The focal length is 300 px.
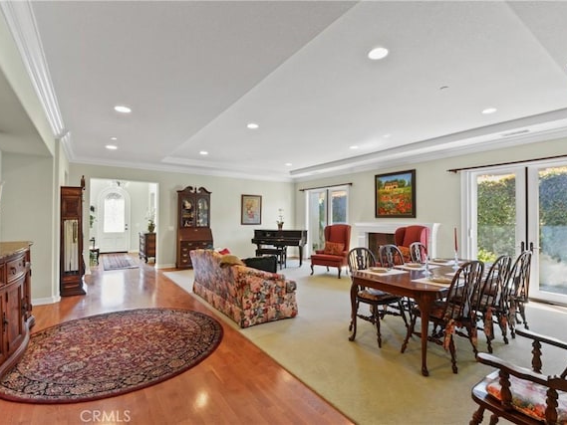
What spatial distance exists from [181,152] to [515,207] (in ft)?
21.2

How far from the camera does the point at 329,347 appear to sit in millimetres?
3068

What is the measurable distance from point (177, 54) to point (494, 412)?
309cm

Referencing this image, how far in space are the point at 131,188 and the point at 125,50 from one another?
9.92 metres

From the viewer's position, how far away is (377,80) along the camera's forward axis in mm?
3095

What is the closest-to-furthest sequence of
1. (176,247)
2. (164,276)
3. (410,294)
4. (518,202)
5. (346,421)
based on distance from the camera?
(346,421) → (410,294) → (518,202) → (164,276) → (176,247)

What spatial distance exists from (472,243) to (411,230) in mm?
1054

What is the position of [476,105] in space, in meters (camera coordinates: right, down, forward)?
(2.40, -1.34, 3.81)

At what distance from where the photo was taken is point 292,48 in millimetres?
2327

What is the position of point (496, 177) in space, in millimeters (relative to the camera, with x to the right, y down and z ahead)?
(3710, -609, 5350)

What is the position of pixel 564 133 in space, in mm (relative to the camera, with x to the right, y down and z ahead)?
(4088, -1148, 4497)

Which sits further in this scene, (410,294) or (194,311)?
(194,311)

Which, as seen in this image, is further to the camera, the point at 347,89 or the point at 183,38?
the point at 347,89

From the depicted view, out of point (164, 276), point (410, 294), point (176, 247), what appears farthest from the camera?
point (176, 247)

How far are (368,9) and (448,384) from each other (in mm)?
2855

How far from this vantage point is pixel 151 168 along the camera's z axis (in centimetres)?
755

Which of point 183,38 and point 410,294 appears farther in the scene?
point 410,294

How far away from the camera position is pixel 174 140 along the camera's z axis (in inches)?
207

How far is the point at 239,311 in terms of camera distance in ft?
12.0

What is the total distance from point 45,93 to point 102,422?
3.15m

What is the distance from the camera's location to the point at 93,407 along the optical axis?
2075 millimetres

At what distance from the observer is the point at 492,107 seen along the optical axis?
12.9 ft

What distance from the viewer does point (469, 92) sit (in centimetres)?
340
